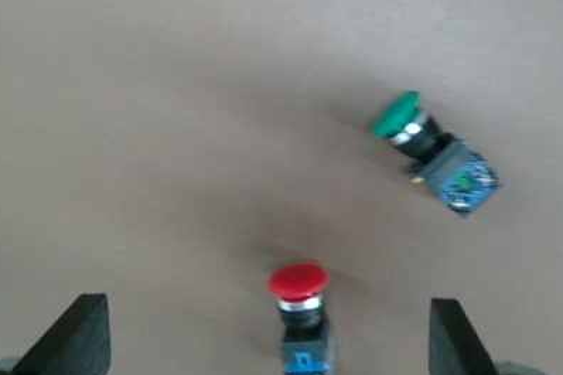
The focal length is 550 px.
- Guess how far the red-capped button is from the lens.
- 350 mm.
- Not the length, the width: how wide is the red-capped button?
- 37 mm.
